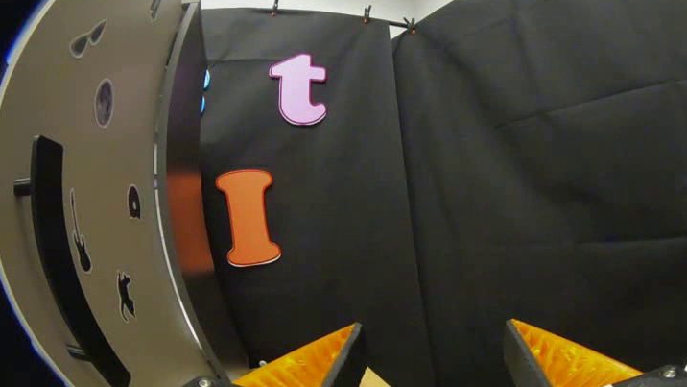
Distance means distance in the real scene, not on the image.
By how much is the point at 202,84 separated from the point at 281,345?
808 mm

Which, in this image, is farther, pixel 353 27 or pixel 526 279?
pixel 353 27

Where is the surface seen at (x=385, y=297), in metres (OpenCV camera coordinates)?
(0.121, 0.384, 0.944)

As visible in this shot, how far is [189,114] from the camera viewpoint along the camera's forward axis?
551mm

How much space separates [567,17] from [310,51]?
0.88 metres

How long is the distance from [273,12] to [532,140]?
110.2 centimetres

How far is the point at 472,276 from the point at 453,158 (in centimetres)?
41.3

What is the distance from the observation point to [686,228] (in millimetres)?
290

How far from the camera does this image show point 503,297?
2.251ft

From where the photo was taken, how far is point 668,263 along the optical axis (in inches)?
12.51

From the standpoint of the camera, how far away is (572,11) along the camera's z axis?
50.6 cm

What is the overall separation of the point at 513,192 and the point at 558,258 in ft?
0.75

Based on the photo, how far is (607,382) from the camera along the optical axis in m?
0.05

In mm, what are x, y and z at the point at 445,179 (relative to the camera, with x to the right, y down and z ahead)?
(320, -52, 924)

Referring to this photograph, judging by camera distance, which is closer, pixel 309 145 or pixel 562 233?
pixel 562 233

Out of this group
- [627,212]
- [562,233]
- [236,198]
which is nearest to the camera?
[627,212]

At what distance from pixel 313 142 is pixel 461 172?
46.7cm

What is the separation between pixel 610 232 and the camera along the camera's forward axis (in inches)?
17.57

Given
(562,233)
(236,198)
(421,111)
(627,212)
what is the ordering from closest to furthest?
(627,212) → (562,233) → (236,198) → (421,111)

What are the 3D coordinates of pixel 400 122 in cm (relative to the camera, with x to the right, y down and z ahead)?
(21.7, -31.8, 116.2)

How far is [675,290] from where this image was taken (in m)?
0.29

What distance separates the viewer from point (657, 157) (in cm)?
35.4

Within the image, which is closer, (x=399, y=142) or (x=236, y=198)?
(x=236, y=198)
